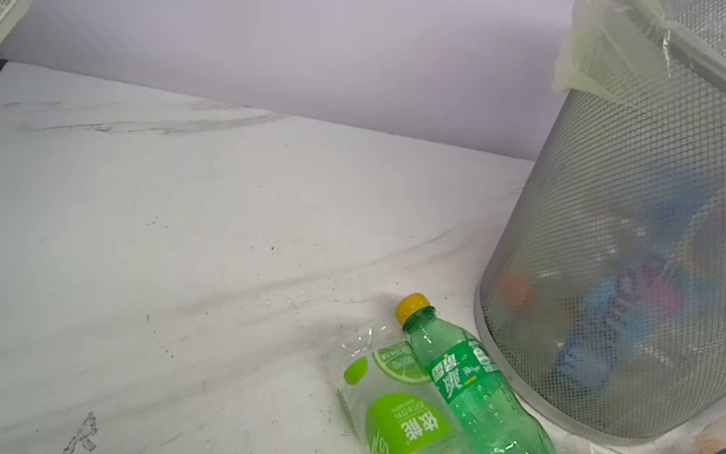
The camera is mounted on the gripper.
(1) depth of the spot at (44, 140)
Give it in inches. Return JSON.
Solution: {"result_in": 21}
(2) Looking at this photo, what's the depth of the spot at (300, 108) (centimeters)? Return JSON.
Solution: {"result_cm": 70}
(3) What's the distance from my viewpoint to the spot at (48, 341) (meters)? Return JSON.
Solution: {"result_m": 0.39}
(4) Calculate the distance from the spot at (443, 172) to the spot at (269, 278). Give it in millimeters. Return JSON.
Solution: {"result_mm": 281}
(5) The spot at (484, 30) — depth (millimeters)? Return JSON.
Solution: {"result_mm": 651}
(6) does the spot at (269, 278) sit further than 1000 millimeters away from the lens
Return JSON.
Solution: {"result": false}
